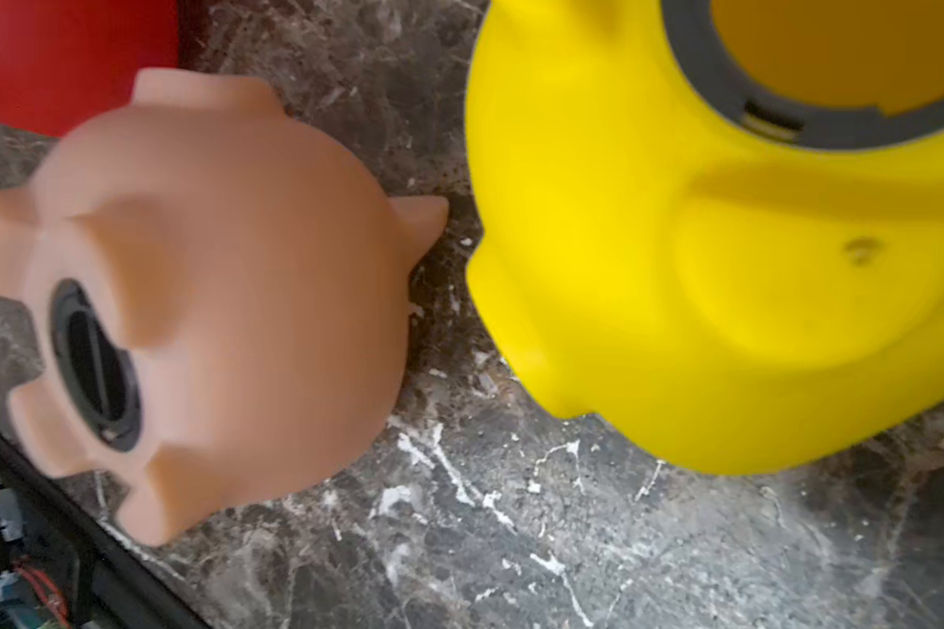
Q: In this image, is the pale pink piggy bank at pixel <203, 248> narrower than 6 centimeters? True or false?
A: False
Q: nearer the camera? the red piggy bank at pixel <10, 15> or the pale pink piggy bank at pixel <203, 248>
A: The pale pink piggy bank
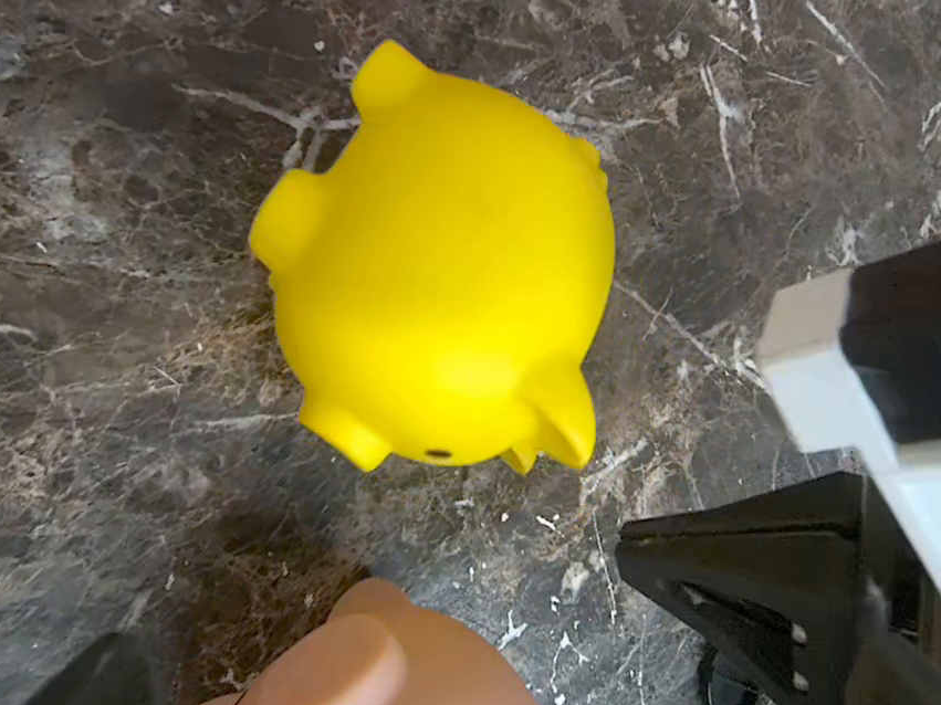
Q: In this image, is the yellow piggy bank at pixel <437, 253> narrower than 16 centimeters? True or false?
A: True
